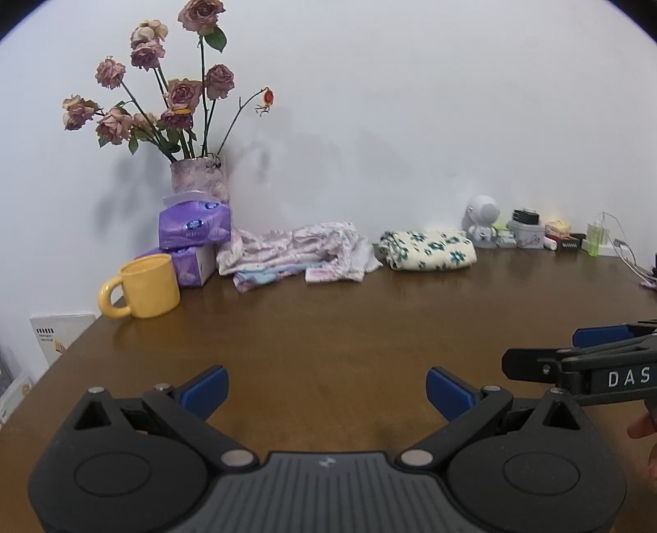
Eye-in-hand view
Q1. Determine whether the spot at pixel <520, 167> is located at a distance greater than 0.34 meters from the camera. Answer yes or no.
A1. yes

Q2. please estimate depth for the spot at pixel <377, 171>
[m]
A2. 0.697

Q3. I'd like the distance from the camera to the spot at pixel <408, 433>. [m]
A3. 0.221

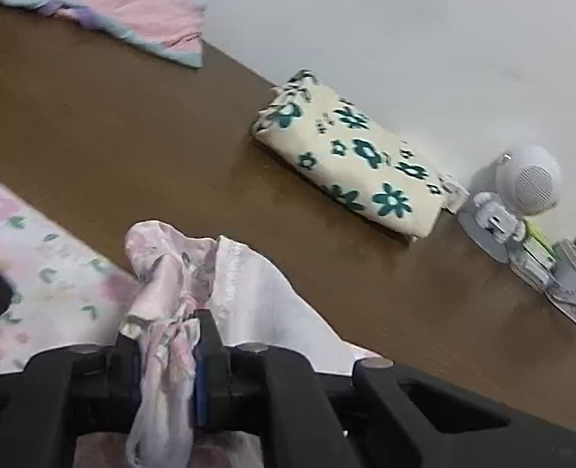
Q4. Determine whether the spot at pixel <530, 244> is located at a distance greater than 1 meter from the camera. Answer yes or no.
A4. no

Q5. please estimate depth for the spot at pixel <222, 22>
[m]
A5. 0.642

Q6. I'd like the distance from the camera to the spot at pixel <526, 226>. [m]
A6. 0.665

